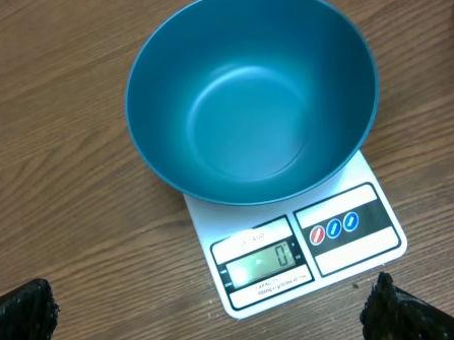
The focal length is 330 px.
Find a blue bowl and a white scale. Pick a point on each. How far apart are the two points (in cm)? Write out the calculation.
Blue bowl: pixel (254, 84), depth ≈ 29.0 cm
White scale: pixel (283, 248), depth ≈ 26.4 cm
Difference in the image plane ≈ 14.0 cm
Depth difference = 29.0 − 26.4 = 2.6 cm
Distance = √(difference in the image plane² + depth difference²) = √(14.0² + 2.6²) = 14.2 cm
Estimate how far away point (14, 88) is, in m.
0.387
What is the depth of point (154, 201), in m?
0.313
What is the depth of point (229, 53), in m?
0.286
